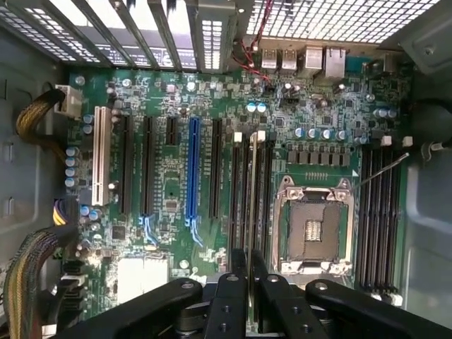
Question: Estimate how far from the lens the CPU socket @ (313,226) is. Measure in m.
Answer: 0.263 m

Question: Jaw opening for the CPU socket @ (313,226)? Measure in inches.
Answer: 3.0 in

